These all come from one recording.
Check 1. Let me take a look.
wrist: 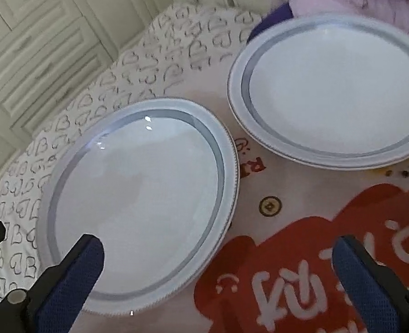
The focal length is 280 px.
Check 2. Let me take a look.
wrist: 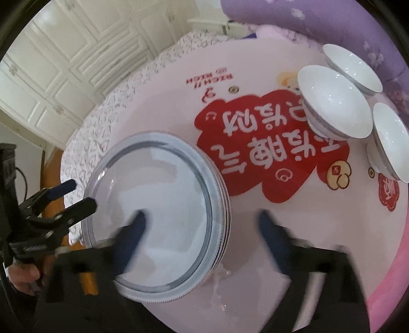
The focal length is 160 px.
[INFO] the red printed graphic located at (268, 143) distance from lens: 176 millimetres
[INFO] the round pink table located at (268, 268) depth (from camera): 131 millimetres
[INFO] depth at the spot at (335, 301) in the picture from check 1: 140 millimetres
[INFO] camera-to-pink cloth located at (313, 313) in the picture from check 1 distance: 142 millimetres
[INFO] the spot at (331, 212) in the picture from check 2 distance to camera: 128 millimetres
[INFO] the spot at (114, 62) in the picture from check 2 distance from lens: 1069 millimetres
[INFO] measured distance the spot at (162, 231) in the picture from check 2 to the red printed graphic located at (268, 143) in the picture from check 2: 160 millimetres
